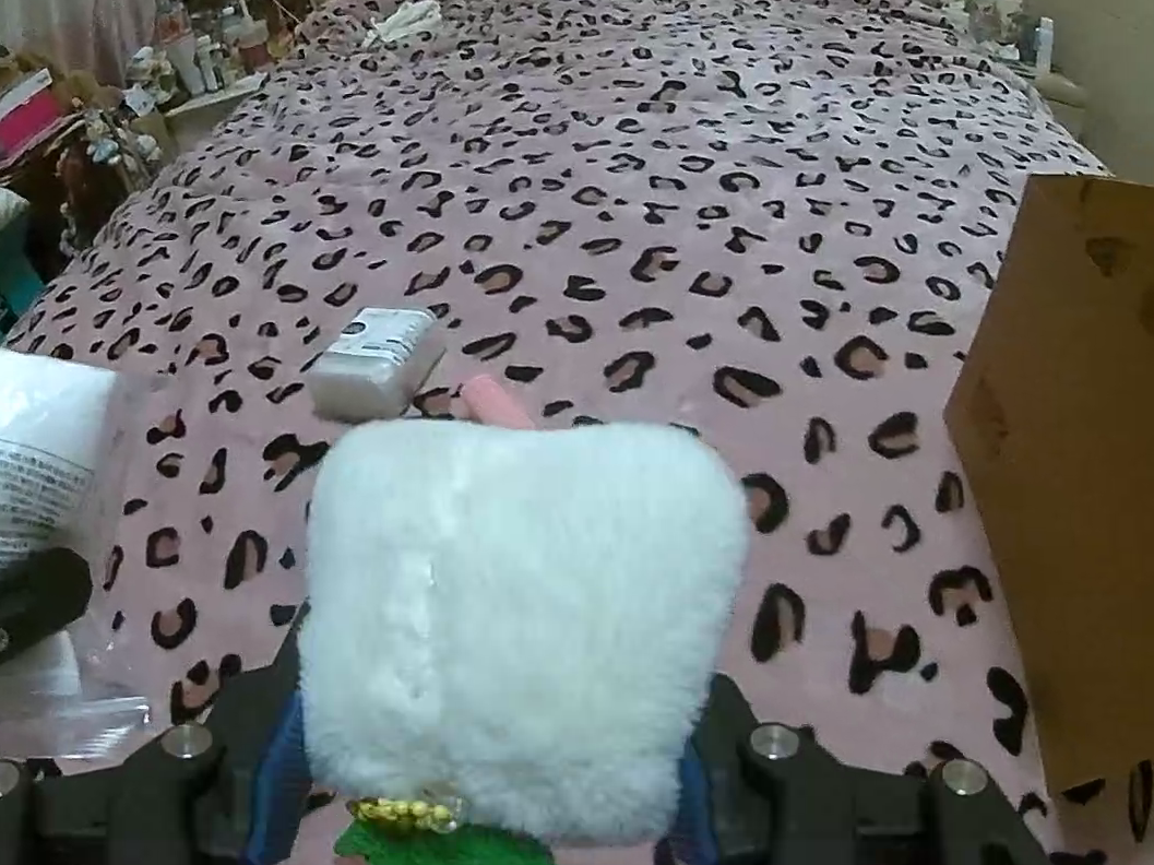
Judging from the image, the small white box is about 9.8 centimeters long.
Along the camera's viewing axis, the small white box is 40.3 centimeters out.
Of the pink leopard-print bedspread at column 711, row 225 and the white fluffy pouch, the more remote from the camera is the pink leopard-print bedspread.
